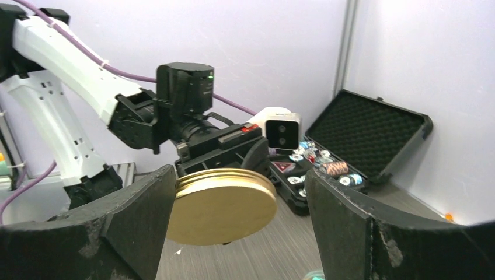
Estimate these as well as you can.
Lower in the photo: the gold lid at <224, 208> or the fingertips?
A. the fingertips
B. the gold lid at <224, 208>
B
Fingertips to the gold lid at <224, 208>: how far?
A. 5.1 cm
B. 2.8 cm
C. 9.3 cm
B
